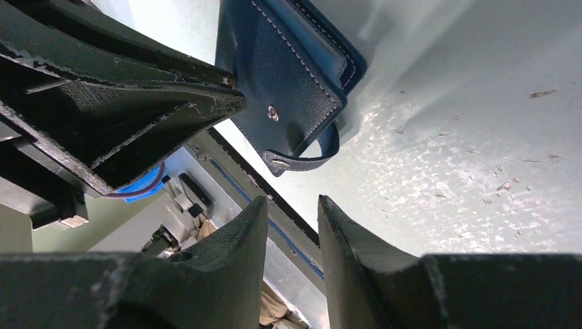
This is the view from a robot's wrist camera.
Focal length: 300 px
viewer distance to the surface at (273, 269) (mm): 554
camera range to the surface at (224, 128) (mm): 272
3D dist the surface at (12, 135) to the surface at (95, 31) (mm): 48
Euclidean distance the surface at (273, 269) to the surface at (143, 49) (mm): 493
